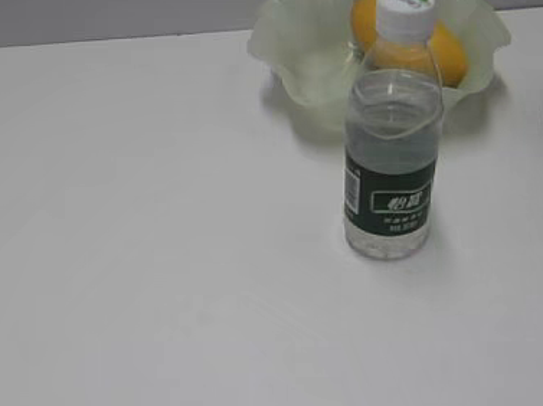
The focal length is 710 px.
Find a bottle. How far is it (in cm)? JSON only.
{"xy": [393, 117], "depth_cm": 40.3}
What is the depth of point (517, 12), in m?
0.707
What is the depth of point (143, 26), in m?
0.661
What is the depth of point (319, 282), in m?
0.467
